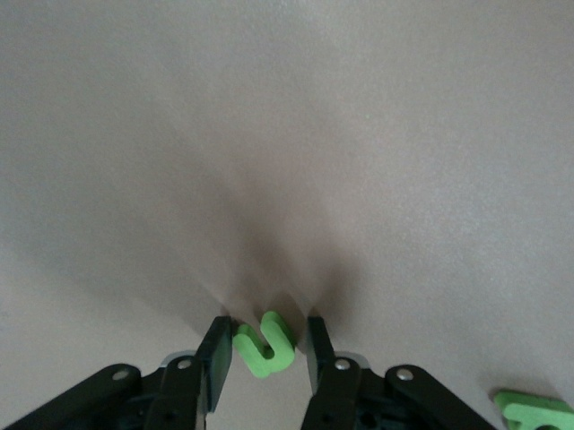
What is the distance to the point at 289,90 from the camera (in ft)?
0.428

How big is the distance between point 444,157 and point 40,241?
17.4 cm

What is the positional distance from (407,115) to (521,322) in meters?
0.099

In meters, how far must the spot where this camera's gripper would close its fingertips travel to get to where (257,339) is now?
0.014

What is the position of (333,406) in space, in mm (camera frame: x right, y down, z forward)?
(11, 48, 89)

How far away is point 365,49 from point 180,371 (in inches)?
5.06

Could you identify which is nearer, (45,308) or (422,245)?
(422,245)

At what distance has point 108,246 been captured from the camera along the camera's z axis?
151 millimetres

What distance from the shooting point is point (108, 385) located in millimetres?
104

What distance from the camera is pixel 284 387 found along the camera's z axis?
0.527 feet

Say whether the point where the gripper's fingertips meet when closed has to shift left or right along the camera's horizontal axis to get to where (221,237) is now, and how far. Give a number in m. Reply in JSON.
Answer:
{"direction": "left", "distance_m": 0.018}

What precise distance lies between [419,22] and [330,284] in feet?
0.342

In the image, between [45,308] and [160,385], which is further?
[45,308]

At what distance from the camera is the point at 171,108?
135 millimetres

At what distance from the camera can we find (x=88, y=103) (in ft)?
0.451

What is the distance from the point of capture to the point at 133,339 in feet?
0.528

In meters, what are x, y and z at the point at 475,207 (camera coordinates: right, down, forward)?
(0.073, -0.004, 0.135)

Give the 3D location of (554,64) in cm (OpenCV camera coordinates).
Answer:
(9.3, -5.4, 12.2)

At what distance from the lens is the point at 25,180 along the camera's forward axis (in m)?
0.147

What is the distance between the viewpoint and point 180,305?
15.5 centimetres

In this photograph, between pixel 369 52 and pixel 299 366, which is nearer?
pixel 369 52

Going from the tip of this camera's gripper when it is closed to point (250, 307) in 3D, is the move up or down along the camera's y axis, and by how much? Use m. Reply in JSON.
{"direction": "up", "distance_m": 0.023}

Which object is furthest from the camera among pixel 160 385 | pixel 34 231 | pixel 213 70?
pixel 34 231

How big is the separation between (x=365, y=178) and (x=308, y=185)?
0.023 meters

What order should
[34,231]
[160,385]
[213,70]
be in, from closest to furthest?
[160,385], [213,70], [34,231]

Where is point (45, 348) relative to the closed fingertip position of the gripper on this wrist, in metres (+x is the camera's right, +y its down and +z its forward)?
(-0.107, 0.000, 0.002)

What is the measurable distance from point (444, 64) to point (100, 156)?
0.454ft
